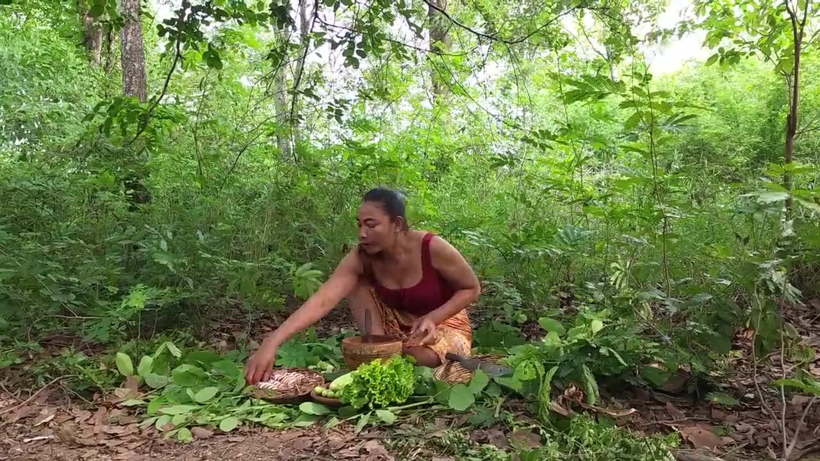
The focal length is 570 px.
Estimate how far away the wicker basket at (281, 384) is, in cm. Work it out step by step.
Edges: (250, 385), (320, 385)
Actual size parallel to the image plane ~ 31.3 cm
Size in the image = 320 - 250 = 70 px
Distance = focal length * actual size / size in the image = 570 * 31.3 / 70 = 254.9 cm
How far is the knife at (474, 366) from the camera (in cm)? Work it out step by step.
Edges: (445, 356), (511, 373)
Actual size parallel to the image plane ~ 30.5 cm
Size in the image = sqrt((511 - 445)**2 + (373 - 356)**2) = 68 px
Distance = focal length * actual size / size in the image = 570 * 30.5 / 68 = 255.7 cm
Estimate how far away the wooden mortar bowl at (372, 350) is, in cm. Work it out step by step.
Edges: (343, 356), (401, 341)
Actual size parallel to the image plane ~ 27.1 cm
Size in the image = sqrt((401 - 343)**2 + (356 - 341)**2) = 60 px
Distance = focal length * actual size / size in the image = 570 * 27.1 / 60 = 257.4 cm
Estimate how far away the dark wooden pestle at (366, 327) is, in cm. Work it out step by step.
Edges: (368, 309), (366, 343)
Actual size parallel to the image plane ~ 16.1 cm
Size in the image = sqrt((368 - 366)**2 + (343 - 309)**2) = 34 px
Distance = focal length * actual size / size in the image = 570 * 16.1 / 34 = 269.9 cm
